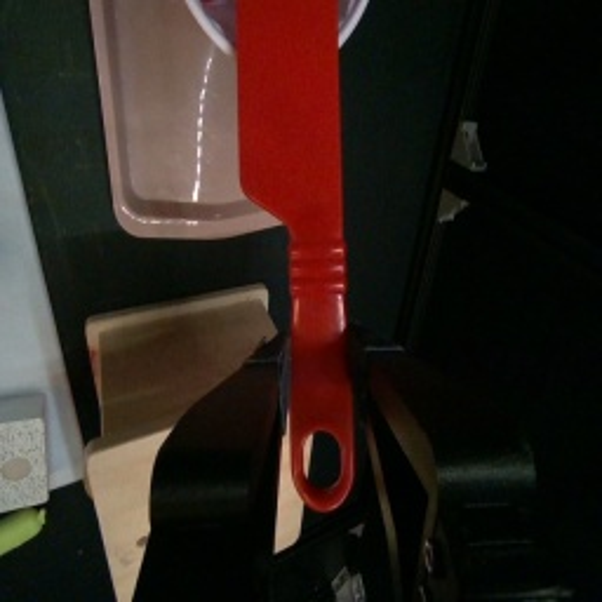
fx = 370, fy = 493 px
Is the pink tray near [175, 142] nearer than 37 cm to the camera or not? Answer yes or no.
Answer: Yes
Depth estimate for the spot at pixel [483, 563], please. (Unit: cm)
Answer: Approximately 6.5 cm
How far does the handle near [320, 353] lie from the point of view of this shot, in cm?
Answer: Approximately 13.1 cm
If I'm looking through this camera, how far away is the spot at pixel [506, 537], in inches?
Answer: Approximately 2.7 in
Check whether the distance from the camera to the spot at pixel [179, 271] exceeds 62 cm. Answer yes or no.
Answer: No
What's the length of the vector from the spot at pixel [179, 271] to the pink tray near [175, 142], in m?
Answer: Approximately 0.077 m
